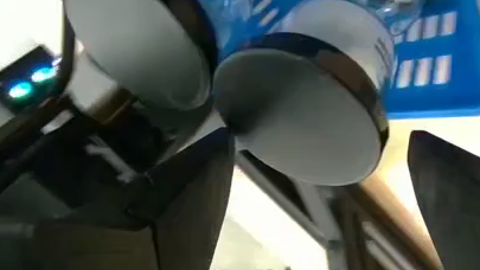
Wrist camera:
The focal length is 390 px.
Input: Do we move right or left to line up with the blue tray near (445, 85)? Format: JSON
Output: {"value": "right"}
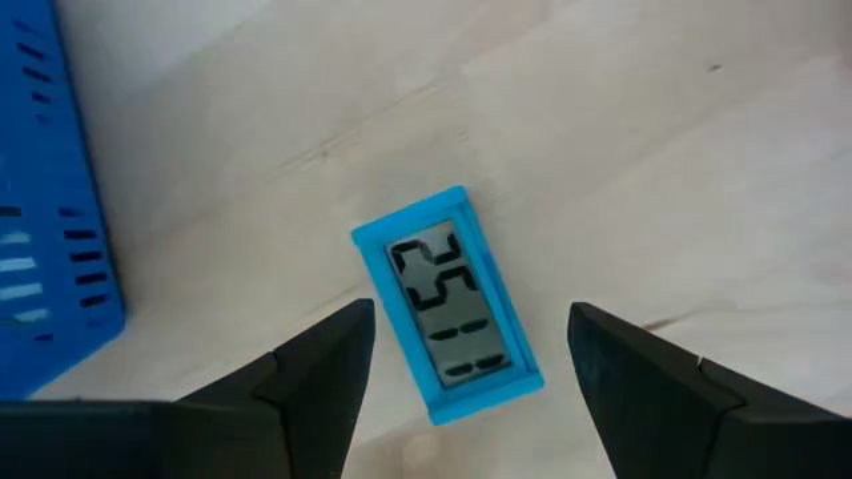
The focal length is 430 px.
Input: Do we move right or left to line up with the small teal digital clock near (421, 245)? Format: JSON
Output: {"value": "left"}
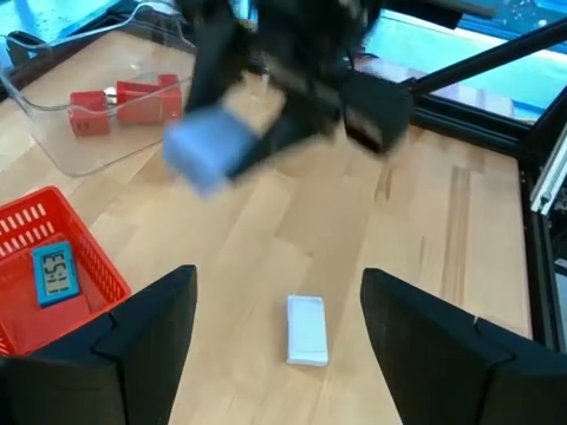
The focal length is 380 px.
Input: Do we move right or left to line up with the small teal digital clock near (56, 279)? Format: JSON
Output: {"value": "left"}
